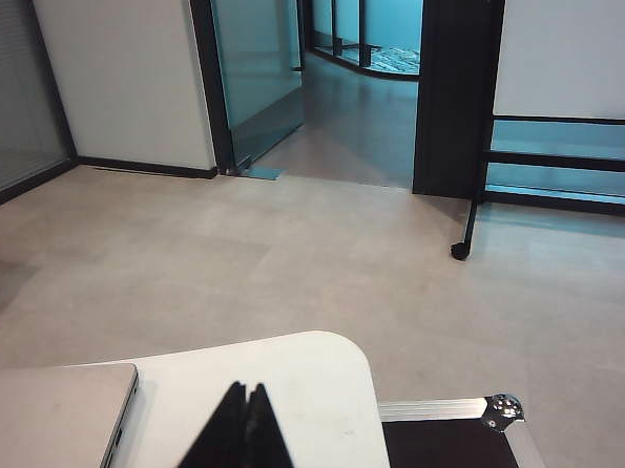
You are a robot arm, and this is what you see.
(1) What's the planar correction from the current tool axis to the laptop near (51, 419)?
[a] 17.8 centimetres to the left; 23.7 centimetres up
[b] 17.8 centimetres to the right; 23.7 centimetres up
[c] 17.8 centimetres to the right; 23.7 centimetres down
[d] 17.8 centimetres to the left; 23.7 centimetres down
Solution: [d]
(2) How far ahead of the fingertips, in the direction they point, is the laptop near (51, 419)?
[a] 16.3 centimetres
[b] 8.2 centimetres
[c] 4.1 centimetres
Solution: [a]
